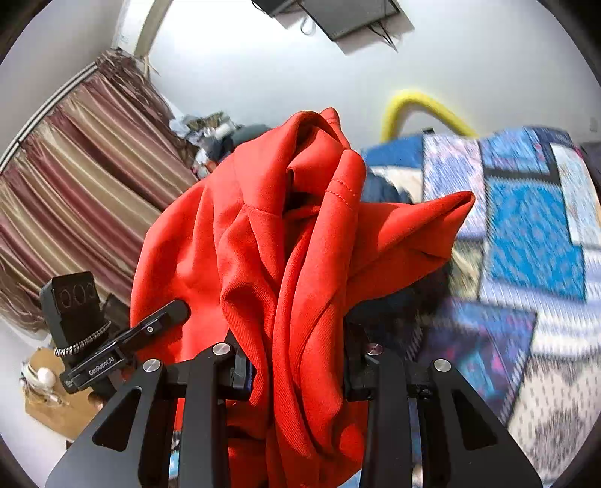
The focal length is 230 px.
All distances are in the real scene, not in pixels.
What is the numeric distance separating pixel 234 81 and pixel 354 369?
1.684m

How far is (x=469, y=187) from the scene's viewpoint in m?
0.367

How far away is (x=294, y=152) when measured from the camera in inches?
3.55

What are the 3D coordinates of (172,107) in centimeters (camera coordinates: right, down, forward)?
(-107.8, -126.2, 156.5)

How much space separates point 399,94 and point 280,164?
4.189 ft

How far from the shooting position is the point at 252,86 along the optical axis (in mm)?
1218

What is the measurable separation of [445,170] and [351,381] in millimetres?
530

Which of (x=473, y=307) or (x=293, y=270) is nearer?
(x=293, y=270)

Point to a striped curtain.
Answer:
(83, 180)

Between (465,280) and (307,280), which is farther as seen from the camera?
(465,280)

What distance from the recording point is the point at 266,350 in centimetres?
7.4

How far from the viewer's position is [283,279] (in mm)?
79

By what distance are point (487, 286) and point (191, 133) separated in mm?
2017

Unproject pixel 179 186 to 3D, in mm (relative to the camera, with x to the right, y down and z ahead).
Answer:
(-914, -507, 1645)

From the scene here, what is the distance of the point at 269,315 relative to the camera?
0.257 ft

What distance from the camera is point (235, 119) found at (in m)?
1.515

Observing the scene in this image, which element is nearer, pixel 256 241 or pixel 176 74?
pixel 256 241

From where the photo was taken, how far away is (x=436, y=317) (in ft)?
0.944

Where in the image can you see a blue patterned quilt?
(533, 225)
